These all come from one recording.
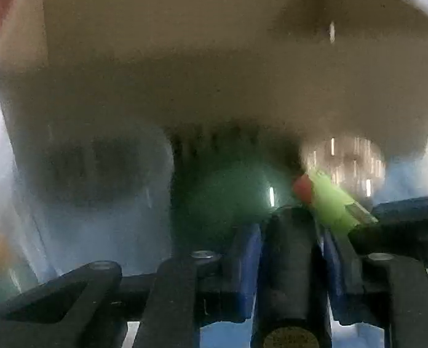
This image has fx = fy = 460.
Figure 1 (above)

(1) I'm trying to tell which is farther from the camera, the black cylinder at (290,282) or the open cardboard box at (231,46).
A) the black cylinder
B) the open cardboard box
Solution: B
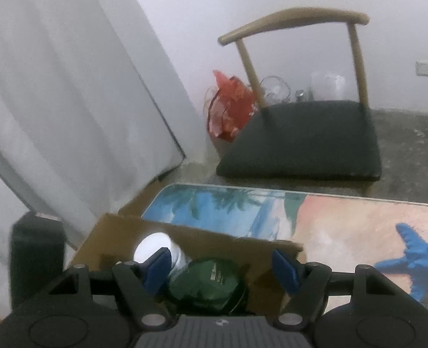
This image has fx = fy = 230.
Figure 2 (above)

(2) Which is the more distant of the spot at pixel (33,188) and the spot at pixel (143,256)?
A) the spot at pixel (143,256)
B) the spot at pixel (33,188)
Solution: B
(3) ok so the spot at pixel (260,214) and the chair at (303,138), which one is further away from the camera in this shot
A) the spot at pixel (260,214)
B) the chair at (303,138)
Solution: B
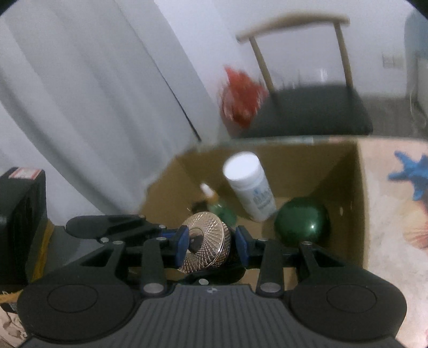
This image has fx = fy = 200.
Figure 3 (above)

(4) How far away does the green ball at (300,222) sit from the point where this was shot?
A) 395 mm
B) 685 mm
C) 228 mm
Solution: C
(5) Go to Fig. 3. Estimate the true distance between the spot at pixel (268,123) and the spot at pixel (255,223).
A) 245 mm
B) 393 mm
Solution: B
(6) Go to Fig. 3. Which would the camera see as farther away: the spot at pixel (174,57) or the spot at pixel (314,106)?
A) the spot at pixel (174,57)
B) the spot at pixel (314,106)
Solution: A
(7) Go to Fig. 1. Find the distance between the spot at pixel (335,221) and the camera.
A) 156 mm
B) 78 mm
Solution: A
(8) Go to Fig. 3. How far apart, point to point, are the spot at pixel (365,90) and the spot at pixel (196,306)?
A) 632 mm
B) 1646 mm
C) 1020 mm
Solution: B
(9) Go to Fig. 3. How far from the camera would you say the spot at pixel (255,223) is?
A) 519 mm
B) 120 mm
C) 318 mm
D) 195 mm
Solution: C
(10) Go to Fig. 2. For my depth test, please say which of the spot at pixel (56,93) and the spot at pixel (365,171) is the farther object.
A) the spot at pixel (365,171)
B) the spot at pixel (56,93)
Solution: B
